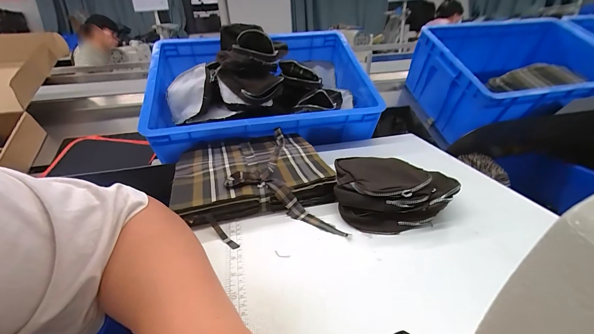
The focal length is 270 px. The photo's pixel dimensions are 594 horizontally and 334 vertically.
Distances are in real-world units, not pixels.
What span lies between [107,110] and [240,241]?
816mm

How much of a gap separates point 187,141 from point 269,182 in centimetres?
24.5

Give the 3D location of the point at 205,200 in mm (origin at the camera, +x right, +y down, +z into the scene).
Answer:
(-129, 47, 382)

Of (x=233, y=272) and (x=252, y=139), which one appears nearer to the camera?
(x=233, y=272)

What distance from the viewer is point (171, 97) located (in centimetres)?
63.7

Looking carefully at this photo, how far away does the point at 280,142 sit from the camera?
561 mm

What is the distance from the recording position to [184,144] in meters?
0.562

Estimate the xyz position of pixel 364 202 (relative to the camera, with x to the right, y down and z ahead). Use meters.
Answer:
(0.095, 0.049, 0.379)

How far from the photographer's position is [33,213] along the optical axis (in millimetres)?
202

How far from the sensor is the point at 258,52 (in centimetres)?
61.1

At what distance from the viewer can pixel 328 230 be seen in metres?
0.373

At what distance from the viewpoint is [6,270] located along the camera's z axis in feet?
0.595

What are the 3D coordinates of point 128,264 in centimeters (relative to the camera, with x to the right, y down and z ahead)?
(-14.2, 8.3, 22.9)

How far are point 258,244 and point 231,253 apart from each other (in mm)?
34

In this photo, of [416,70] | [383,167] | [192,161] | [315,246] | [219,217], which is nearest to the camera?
[315,246]

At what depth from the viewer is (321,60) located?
84.6 centimetres

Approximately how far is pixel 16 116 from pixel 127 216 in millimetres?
724

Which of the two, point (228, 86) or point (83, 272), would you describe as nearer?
point (83, 272)

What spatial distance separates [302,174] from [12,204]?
1.074 ft

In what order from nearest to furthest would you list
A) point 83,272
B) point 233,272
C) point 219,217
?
point 83,272
point 233,272
point 219,217

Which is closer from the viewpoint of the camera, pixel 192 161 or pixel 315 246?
pixel 315 246

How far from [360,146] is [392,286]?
0.373 metres

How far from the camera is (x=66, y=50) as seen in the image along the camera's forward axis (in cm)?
83.7
